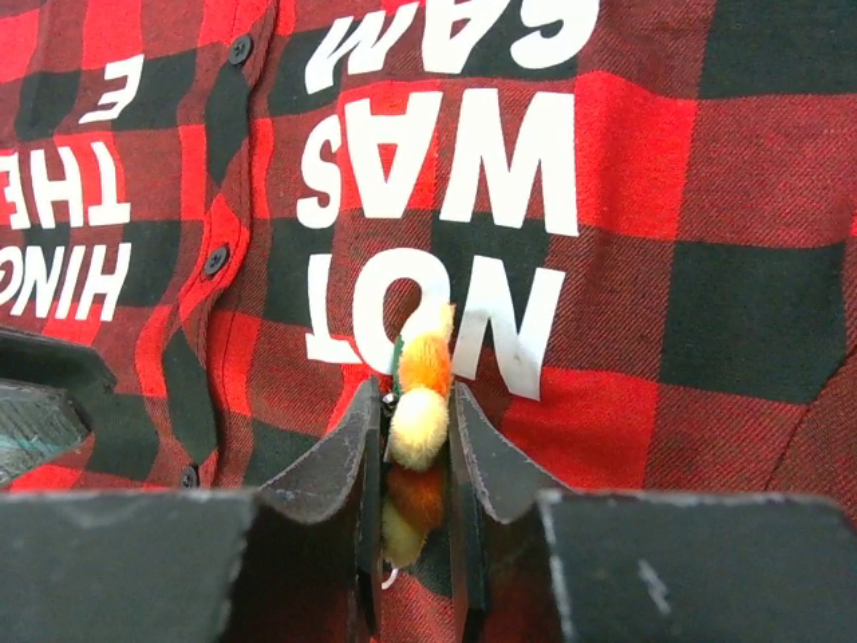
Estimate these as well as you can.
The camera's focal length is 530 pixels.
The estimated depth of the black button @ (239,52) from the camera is twenty centimetres.
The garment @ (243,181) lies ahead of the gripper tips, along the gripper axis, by nine centimetres.
